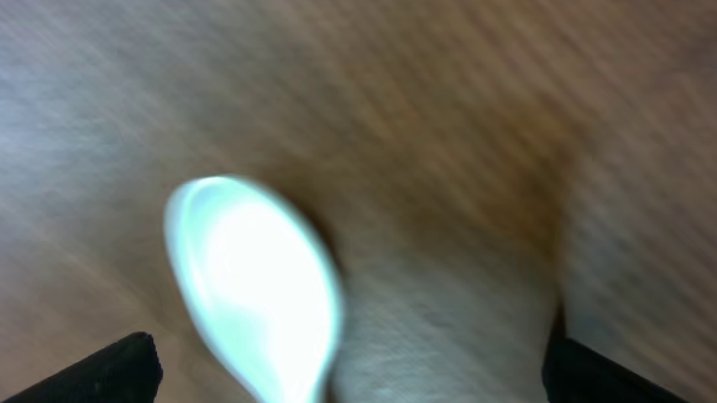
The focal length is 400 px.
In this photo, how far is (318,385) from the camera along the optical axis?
10.4 cm

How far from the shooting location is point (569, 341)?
0.088 metres

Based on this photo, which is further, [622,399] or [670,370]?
[670,370]

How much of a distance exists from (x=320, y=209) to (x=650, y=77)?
0.071 metres

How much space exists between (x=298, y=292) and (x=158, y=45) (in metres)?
0.061

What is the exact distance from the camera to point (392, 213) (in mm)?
89

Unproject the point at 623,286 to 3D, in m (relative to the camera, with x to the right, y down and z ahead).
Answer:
(0.061, 0.019, 0.092)

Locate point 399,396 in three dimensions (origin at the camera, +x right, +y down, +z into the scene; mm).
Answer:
(11, 51, 104)

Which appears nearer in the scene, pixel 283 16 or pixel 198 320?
pixel 283 16

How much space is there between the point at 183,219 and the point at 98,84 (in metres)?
0.034

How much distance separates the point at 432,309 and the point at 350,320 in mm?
20

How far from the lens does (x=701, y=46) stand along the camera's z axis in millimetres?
76

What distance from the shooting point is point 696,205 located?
3.36 inches

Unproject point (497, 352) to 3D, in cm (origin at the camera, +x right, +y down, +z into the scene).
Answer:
(3.4, 3.7, 9.9)

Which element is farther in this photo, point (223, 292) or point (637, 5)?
point (223, 292)

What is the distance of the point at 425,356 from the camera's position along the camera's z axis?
100mm

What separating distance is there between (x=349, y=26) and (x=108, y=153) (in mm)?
60

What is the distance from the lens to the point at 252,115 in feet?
0.276

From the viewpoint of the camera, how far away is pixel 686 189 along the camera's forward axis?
84mm

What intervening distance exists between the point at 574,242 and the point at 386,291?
4.3 centimetres

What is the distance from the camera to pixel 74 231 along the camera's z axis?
0.095 metres
